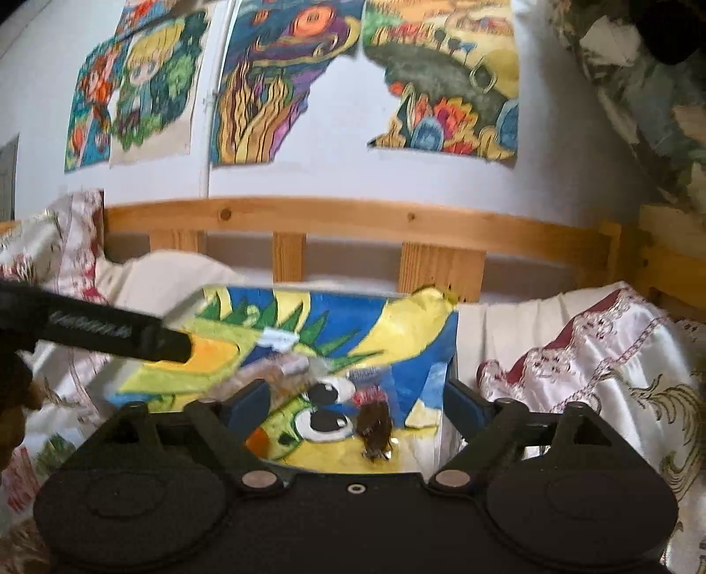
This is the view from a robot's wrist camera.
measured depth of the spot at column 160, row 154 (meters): 0.531
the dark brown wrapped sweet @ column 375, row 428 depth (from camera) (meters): 0.247
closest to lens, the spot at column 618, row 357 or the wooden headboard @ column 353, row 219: spot at column 618, row 357
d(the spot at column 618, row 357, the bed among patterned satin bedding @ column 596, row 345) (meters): 0.026
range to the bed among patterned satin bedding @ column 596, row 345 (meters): 0.241
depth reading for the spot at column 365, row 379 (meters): 0.310
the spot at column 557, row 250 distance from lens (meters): 0.407
